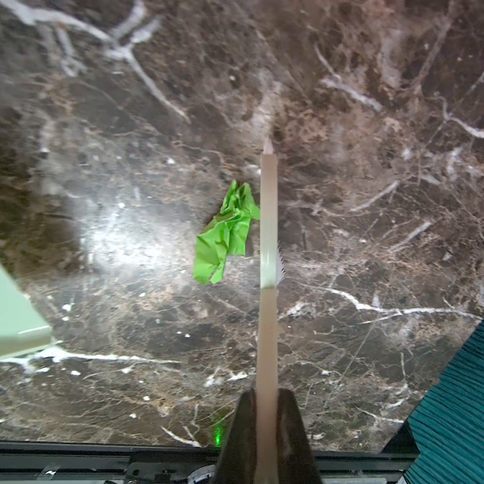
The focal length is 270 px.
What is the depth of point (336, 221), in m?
0.221
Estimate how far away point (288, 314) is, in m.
0.253
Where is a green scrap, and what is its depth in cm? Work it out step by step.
Position in the image: (222, 239)
Endpoints: (197, 280), (252, 196)
Apparent span = √((252 - 197)² + (280 - 196)²) = 100 px
True span ≈ 7.7 cm
Depth = focal length · true span / apparent span = 270 · 7.7 / 100 = 20.8 cm
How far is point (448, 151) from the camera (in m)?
0.213
